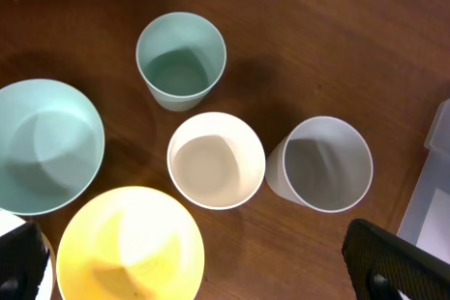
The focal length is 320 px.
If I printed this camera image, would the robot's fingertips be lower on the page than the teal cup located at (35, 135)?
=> Yes.
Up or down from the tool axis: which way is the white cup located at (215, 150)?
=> Down.
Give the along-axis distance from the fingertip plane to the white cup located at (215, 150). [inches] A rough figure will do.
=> About 8 in.
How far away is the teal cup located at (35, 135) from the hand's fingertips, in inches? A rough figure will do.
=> About 11 in.
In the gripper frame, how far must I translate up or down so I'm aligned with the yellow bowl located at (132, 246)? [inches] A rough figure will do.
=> Down 6 in.
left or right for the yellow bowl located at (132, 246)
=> Left.
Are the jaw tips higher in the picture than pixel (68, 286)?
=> Yes.
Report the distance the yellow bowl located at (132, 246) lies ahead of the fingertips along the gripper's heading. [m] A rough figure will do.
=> About 0.15 m.
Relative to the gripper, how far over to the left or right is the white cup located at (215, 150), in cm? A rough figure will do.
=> Right 2 cm.
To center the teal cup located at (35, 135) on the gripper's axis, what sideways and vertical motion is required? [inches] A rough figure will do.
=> Left 7 in and down 3 in.
